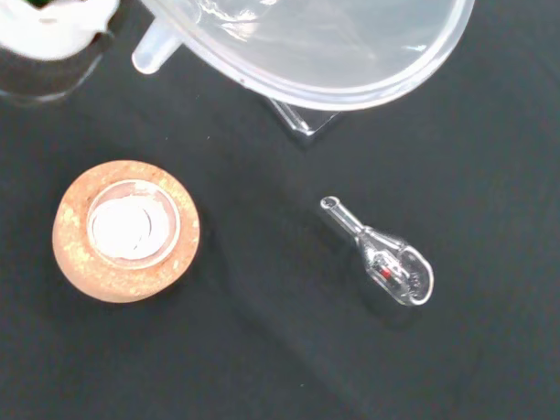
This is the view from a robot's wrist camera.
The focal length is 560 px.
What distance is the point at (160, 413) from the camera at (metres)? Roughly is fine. It's roughly 0.33 metres from the lens.
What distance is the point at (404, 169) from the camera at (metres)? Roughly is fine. It's roughly 0.46 metres from the lens.
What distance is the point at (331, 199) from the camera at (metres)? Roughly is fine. It's roughly 0.42 metres from the lens.
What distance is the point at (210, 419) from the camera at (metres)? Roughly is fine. It's roughly 0.34 metres from the lens.
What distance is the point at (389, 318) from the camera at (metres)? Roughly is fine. It's roughly 0.41 metres from the lens.
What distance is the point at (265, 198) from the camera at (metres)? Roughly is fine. It's roughly 0.39 metres from the lens.
